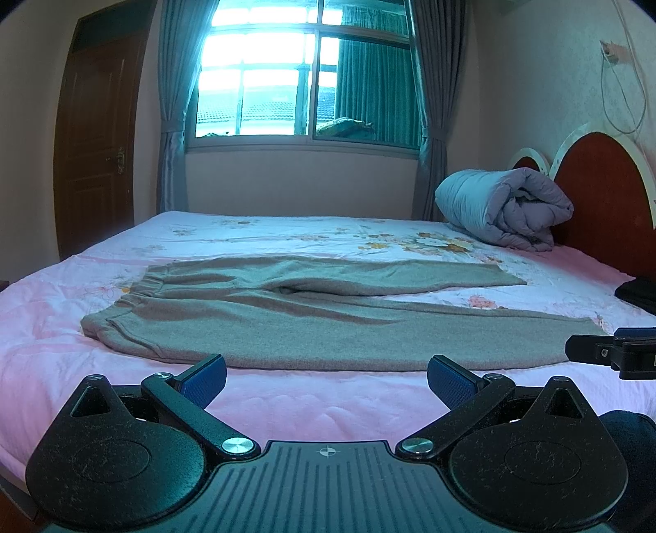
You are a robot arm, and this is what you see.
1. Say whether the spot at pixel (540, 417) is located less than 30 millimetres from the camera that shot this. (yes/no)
no
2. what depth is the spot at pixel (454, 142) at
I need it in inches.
The camera is 69.1 inches from the spot at pixel (454, 142).
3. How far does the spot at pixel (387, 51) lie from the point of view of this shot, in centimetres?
It's roughly 163.3 centimetres from the lens.
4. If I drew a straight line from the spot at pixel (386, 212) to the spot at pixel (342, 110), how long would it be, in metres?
Close to 0.736 metres.
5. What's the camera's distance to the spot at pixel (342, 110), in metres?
I'd estimate 1.775 metres.
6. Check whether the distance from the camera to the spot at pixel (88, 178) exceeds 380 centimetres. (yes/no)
no
